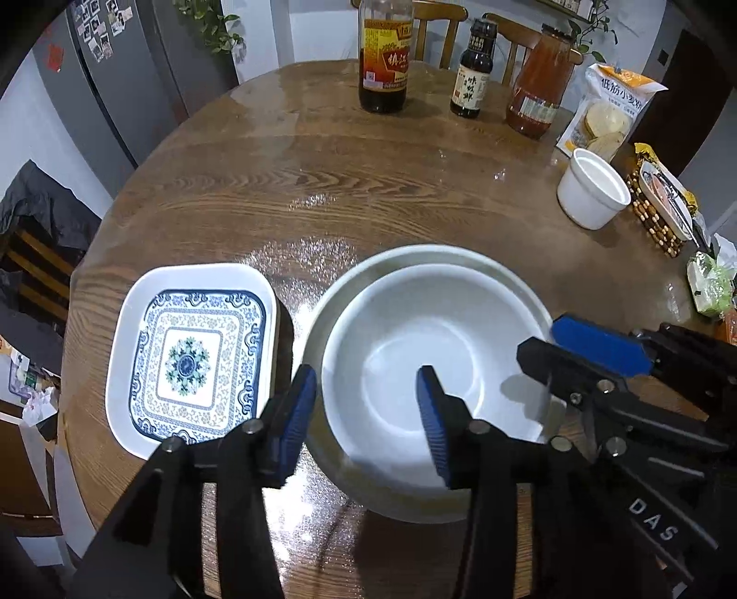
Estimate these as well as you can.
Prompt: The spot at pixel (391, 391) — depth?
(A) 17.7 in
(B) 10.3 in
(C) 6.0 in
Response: (C) 6.0 in

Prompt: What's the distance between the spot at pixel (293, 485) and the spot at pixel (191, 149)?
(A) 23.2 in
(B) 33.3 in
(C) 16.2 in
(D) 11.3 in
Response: (C) 16.2 in

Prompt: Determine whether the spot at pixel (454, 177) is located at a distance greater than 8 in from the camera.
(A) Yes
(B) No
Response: (A) Yes

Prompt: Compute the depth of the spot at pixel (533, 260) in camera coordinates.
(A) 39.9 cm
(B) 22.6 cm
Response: (B) 22.6 cm

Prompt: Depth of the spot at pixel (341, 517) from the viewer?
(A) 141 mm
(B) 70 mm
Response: (A) 141 mm

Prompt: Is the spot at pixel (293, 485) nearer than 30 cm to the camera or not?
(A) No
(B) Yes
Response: (B) Yes

